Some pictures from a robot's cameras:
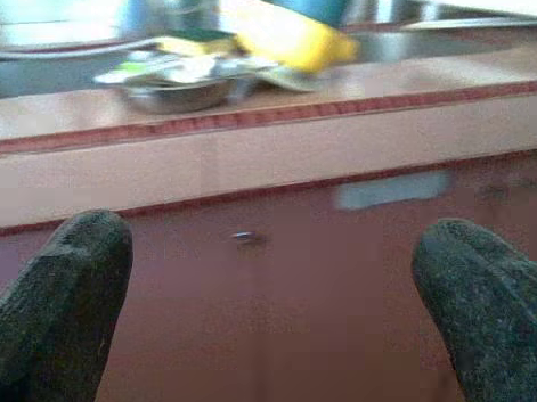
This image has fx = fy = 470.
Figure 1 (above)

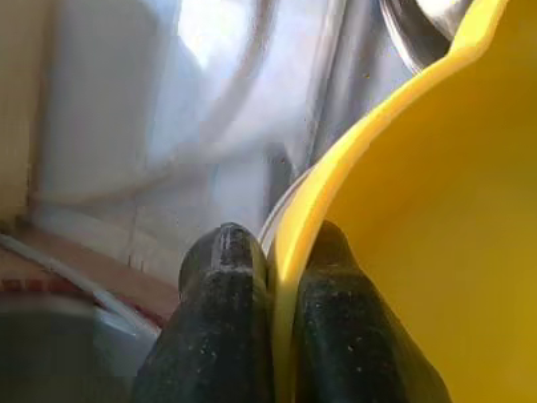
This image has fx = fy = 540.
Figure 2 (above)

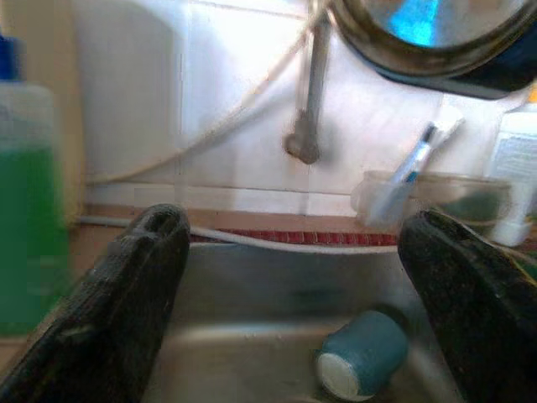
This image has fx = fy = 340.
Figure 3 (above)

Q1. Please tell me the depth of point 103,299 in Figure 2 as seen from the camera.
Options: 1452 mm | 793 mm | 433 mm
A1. 433 mm

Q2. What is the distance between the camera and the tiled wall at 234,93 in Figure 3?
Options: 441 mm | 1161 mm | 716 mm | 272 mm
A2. 441 mm

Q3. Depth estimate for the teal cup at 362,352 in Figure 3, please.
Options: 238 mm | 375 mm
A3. 375 mm

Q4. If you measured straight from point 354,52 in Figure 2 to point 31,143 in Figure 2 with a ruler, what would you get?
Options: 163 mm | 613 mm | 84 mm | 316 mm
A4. 316 mm

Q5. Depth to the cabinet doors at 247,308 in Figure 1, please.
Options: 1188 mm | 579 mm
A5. 579 mm

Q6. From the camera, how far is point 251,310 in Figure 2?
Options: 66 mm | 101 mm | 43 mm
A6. 66 mm

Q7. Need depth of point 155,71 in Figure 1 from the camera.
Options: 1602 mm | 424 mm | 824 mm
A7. 424 mm

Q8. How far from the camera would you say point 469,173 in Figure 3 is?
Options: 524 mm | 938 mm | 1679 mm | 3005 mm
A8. 524 mm

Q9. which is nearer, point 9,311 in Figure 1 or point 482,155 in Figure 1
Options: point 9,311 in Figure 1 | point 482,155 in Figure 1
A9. point 9,311 in Figure 1

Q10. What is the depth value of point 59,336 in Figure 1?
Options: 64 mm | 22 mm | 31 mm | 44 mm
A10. 64 mm

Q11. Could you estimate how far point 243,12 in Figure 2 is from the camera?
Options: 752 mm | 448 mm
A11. 448 mm

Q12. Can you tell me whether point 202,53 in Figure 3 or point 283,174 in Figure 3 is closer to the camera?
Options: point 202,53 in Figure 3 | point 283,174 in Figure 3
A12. point 202,53 in Figure 3

